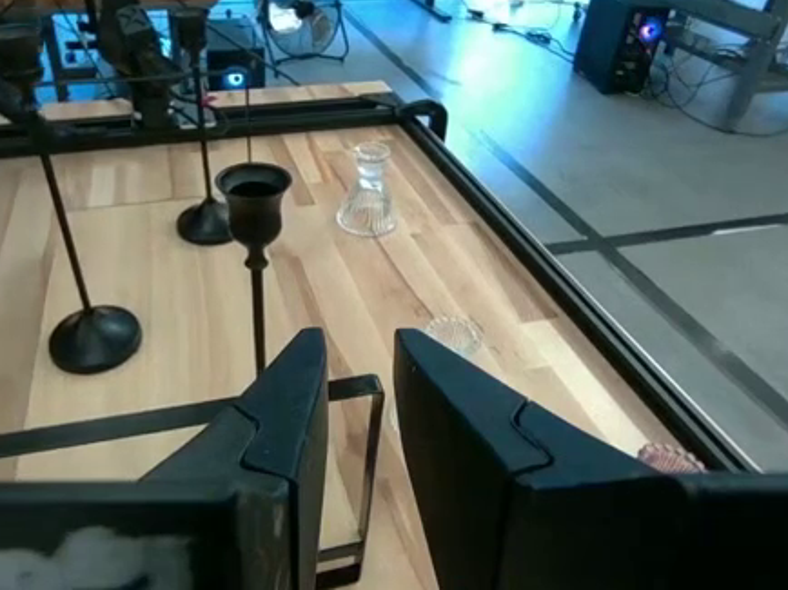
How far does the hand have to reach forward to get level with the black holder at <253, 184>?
16.5 cm
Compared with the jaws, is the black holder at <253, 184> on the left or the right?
left
